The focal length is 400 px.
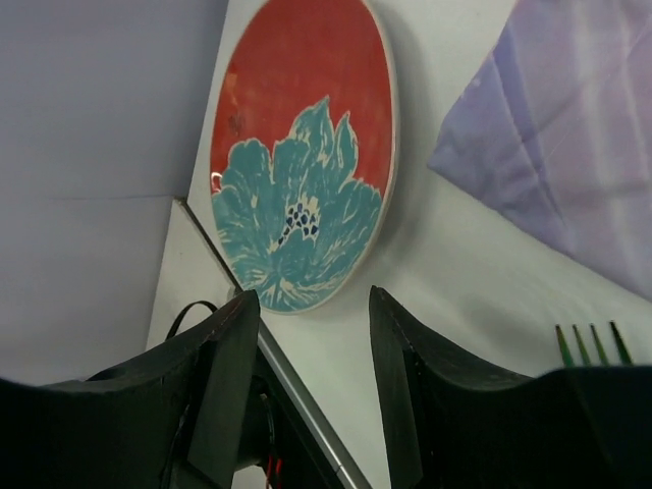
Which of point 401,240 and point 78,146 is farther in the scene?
point 78,146

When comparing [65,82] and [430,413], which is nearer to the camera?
[430,413]

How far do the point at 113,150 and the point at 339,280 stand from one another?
33.5cm

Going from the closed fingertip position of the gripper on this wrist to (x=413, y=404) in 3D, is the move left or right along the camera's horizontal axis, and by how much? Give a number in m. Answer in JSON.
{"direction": "right", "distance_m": 0.021}

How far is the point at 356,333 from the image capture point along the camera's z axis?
24.2 centimetres

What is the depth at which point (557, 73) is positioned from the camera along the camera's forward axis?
14.5cm

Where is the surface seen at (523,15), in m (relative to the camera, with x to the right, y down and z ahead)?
(0.076, -0.090, 0.155)

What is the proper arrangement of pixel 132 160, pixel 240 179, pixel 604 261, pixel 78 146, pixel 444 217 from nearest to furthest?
pixel 604 261, pixel 444 217, pixel 240 179, pixel 78 146, pixel 132 160

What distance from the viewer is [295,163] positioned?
280 millimetres

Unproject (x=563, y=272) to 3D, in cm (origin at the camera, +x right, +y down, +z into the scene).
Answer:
(8.8, 0.9, 15.0)

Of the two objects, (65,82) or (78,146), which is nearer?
(65,82)

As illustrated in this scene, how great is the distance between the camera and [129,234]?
493mm

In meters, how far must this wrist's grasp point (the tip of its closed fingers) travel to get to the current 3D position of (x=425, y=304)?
0.075

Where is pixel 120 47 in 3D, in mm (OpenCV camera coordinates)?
(-198, -191, 380)

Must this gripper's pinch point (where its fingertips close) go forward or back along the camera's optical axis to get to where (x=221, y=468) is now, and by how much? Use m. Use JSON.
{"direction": "back", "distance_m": 0.051}

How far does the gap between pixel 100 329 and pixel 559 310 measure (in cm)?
57.0

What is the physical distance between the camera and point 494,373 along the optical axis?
73mm

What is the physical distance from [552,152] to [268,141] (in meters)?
0.209

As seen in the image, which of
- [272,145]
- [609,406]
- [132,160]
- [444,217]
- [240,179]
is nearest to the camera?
[609,406]

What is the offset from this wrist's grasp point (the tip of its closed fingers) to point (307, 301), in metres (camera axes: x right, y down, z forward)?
(-0.008, 0.014, 0.100)

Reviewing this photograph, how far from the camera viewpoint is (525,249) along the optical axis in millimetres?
161

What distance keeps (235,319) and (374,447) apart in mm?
160

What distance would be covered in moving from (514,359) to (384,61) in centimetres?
14.8

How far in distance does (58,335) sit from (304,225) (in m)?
0.437

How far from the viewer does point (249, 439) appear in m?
0.285

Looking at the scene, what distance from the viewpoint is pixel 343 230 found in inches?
9.25

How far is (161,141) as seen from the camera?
0.449m
